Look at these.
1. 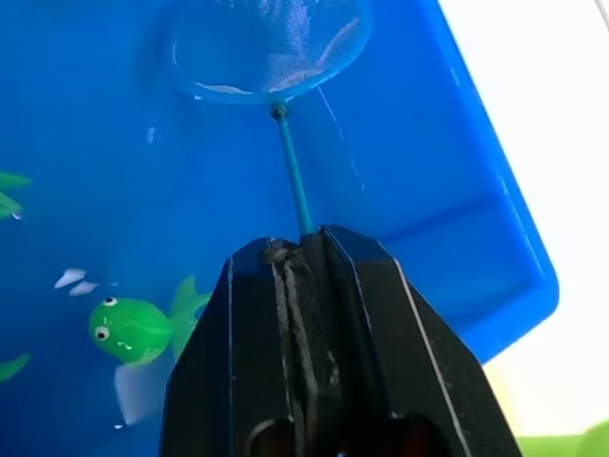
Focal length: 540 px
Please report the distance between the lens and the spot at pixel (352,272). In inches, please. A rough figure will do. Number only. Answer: 3
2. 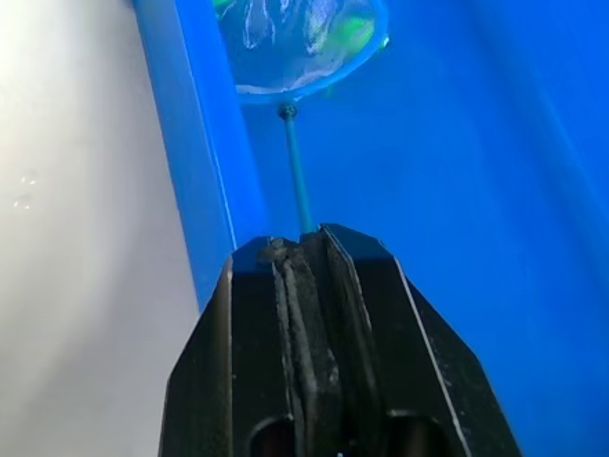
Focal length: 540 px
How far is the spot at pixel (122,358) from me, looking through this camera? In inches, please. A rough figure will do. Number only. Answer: 7
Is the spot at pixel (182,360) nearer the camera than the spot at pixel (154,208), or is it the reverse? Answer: spot at pixel (182,360)
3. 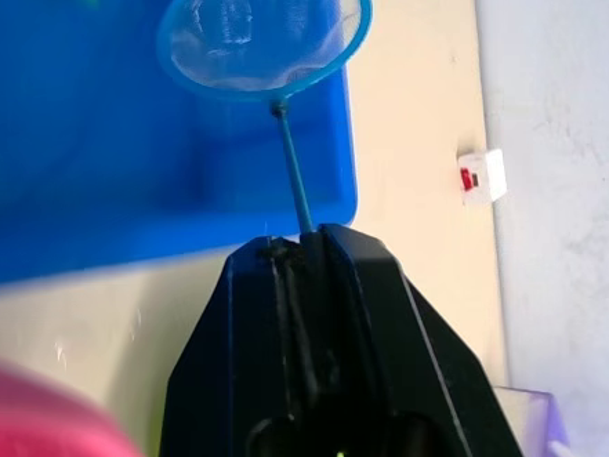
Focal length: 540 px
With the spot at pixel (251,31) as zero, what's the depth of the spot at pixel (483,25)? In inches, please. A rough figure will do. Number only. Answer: 17
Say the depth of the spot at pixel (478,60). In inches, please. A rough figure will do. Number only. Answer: 24
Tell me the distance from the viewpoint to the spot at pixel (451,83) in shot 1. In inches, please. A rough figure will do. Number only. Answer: 7
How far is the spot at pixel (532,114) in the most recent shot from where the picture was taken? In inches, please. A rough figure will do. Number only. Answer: 24
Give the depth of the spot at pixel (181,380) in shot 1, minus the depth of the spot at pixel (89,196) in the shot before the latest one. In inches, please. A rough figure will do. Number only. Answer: -5
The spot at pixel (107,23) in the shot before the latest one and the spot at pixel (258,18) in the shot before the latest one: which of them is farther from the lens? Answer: spot at pixel (107,23) in the shot before the latest one
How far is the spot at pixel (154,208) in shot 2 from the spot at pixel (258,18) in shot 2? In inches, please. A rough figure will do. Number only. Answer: 3
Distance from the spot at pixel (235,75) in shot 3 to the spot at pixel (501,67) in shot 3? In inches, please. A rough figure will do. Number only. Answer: 20
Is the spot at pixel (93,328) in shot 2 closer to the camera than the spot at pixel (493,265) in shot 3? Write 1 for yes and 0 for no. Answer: 1
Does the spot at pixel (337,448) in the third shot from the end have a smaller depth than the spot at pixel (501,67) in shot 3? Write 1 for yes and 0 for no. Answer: 1
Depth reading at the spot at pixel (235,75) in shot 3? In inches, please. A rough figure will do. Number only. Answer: 7
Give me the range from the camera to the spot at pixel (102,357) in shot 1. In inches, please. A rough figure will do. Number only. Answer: 6
